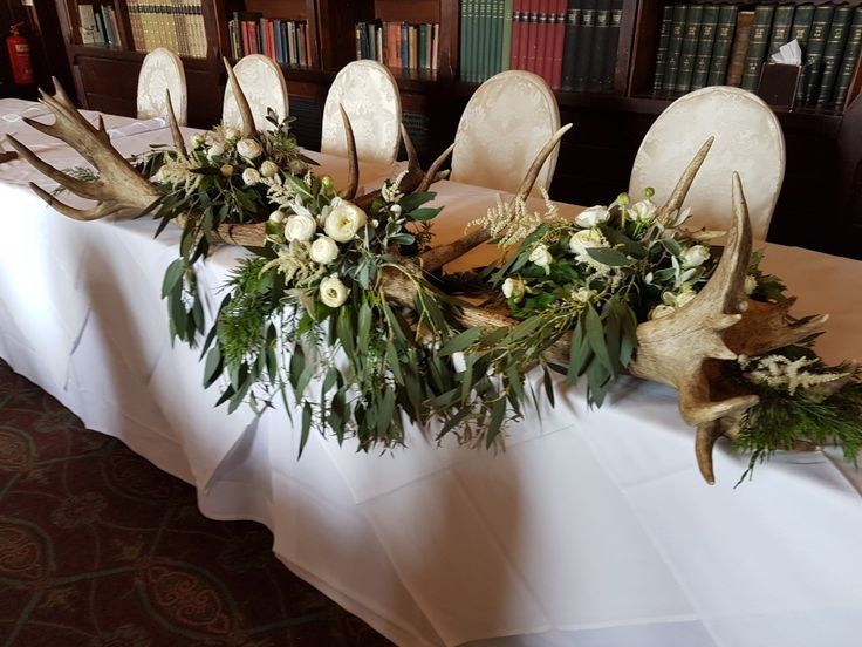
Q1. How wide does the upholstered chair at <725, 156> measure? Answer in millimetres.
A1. It's about 388 mm across.

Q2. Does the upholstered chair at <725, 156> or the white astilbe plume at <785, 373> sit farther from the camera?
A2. The upholstered chair is further away.

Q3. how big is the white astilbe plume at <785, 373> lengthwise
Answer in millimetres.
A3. Roughly 185 mm at its longest.

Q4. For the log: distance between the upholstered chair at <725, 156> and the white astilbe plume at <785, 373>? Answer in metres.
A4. Somewhere around 0.99 m.

